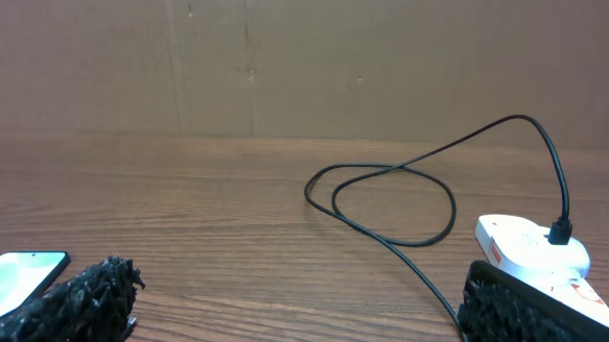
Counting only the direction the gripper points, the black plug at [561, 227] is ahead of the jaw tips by sixteen centimetres.
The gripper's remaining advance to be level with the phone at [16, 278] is seventeen centimetres.
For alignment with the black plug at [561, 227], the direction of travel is right.
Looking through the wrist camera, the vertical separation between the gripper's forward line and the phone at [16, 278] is eighteen centimetres down.
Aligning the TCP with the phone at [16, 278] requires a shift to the left.
